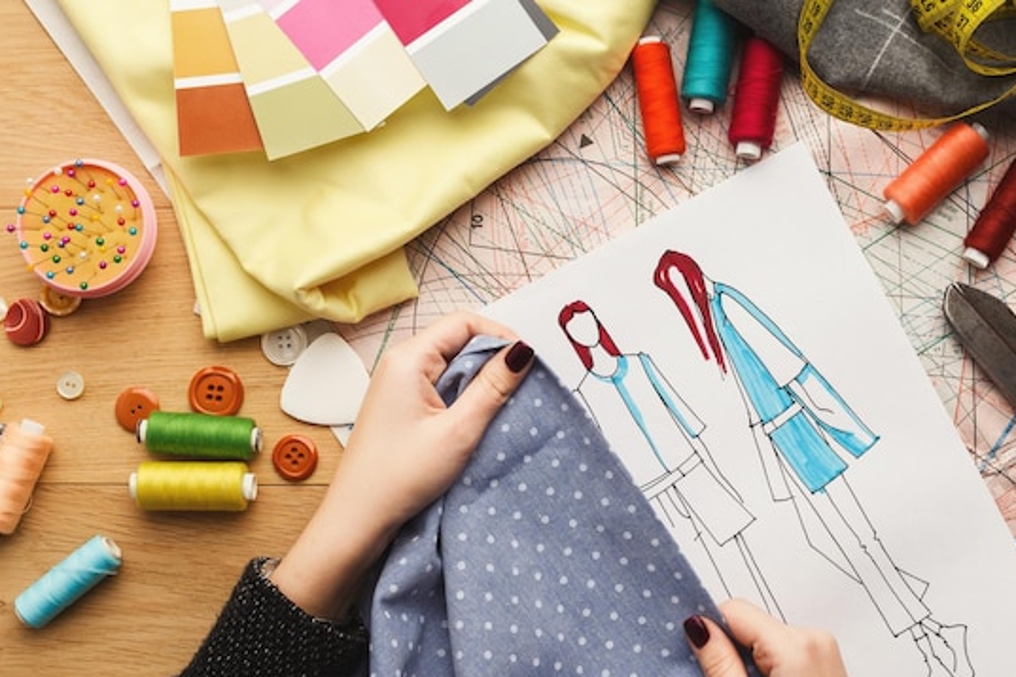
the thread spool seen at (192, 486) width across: 1.0 inches
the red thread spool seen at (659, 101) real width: 0.8 inches
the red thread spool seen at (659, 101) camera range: 32.5 inches
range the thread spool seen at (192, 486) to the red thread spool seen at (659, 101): 11.9 inches
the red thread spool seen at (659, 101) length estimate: 2.5 inches
